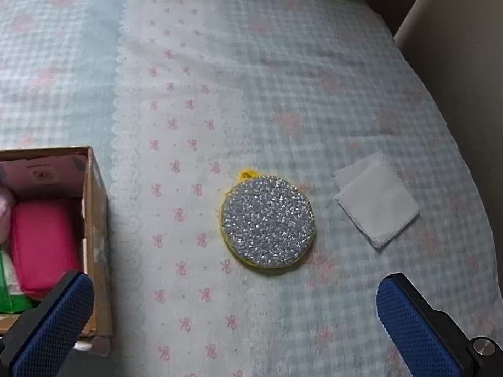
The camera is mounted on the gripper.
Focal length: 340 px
With the round glitter sponge as the goal, is the required motion of the cardboard box at (55, 168) to the left or to the right in the image?
a. right b. left
a
Vertically in the image, from the cardboard box at (55, 168) to the round glitter sponge: up or down?
a. up b. down
b
Is the round glitter sponge narrow enough to fit in the gripper, which opens to 5.1 centimeters?
a. No b. Yes
a
